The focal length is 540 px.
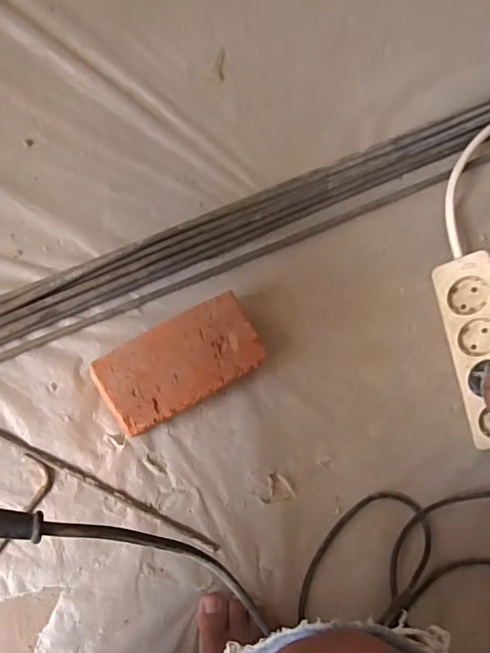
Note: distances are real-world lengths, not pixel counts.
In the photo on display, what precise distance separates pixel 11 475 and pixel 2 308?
0.162 m

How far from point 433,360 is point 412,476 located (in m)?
0.130

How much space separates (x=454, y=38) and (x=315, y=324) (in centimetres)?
39.1

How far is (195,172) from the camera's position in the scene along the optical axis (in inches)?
25.03

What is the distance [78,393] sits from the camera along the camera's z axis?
1.721 feet

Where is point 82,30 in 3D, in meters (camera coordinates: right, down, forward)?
(-0.177, -0.287, 0.651)

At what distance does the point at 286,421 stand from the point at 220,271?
17.0cm

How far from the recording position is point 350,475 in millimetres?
576

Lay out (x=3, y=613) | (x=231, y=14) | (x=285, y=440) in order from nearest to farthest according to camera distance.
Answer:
1. (x=3, y=613)
2. (x=285, y=440)
3. (x=231, y=14)

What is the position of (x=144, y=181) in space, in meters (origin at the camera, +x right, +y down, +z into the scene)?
(-0.111, -0.136, 0.617)

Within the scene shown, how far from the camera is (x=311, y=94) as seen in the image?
708 millimetres

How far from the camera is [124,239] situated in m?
0.593

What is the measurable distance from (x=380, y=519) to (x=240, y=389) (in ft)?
0.674

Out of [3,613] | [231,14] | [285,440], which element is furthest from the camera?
[231,14]

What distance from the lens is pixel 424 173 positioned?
688 millimetres

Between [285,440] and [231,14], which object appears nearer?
[285,440]

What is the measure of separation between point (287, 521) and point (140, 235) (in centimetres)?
33.6

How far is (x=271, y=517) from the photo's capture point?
53.8 centimetres

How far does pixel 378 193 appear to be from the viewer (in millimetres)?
671

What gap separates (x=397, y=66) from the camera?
0.749 meters

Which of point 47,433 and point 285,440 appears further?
point 285,440

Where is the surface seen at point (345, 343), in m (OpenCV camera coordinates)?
(0.104, 0.031, 0.621)
